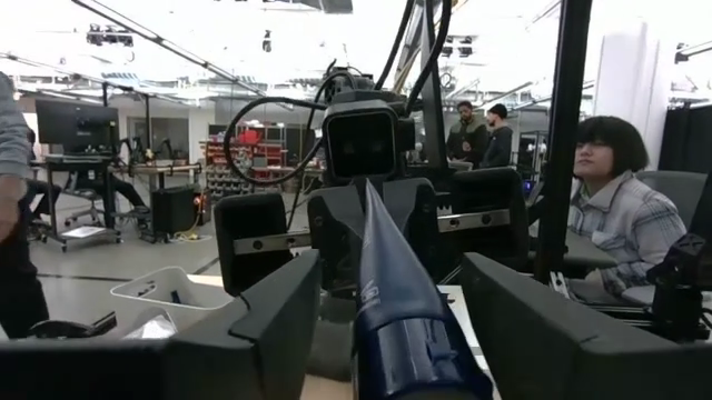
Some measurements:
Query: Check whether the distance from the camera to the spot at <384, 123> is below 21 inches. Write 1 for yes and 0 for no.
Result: 1
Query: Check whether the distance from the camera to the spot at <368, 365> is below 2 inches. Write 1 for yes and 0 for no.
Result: 0
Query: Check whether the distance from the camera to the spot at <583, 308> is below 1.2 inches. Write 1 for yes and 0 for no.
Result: 0
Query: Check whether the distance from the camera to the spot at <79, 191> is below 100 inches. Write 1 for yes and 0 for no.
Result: 0
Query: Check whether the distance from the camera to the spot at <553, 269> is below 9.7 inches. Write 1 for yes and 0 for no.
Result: 0
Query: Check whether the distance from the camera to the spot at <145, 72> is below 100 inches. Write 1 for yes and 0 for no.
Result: 0
